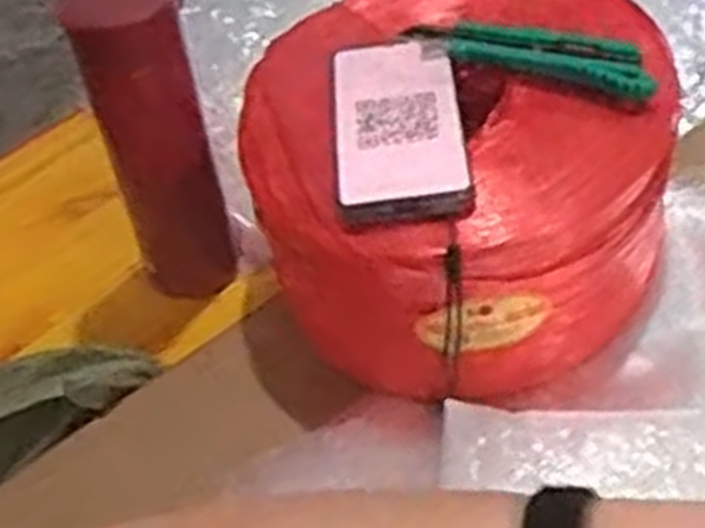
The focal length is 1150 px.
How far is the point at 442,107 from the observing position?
683mm

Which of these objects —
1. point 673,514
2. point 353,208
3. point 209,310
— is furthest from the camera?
point 209,310

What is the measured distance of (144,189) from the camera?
739 millimetres

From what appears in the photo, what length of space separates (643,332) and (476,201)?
0.156m

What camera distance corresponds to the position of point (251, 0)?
961 millimetres

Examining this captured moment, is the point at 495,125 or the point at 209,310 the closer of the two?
the point at 495,125

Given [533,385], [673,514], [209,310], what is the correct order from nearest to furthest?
[673,514] → [533,385] → [209,310]

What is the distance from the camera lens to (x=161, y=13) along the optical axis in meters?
0.654

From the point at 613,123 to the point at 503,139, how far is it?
0.212 feet

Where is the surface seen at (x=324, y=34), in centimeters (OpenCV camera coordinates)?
(-1.8, -15.4, 77.8)

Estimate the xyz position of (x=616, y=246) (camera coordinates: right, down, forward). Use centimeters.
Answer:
(15.0, -1.0, 64.6)

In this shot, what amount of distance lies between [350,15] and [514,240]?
0.834ft

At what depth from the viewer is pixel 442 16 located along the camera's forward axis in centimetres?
77.9

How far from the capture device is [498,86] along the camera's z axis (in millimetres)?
704

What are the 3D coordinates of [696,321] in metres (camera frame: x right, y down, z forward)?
(0.218, 0.036, 0.717)

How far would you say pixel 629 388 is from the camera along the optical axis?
67.5 cm

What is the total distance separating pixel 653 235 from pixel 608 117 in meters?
0.096

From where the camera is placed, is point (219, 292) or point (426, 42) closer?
point (426, 42)

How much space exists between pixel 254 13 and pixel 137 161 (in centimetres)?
28.1

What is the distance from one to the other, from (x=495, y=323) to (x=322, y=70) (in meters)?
0.205

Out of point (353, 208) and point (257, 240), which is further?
point (257, 240)

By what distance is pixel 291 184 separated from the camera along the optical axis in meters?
0.672

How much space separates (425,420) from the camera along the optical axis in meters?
0.652
